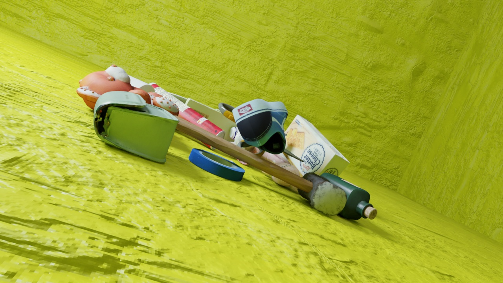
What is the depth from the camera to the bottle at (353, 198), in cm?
69.0
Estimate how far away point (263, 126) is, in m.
0.65
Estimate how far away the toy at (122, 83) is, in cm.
66.5
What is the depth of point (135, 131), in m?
0.47
